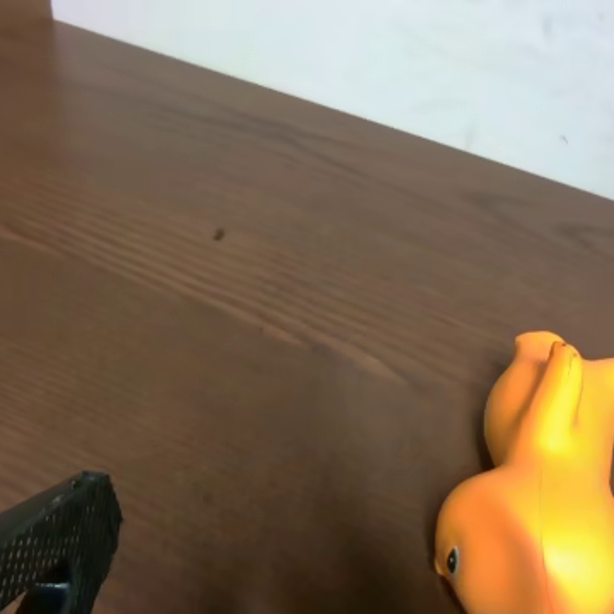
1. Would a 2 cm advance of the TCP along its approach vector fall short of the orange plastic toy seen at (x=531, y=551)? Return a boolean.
true
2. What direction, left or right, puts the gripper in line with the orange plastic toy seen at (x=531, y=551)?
right
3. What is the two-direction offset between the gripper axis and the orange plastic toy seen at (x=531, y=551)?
right: 5.4 cm and down: 8.2 cm
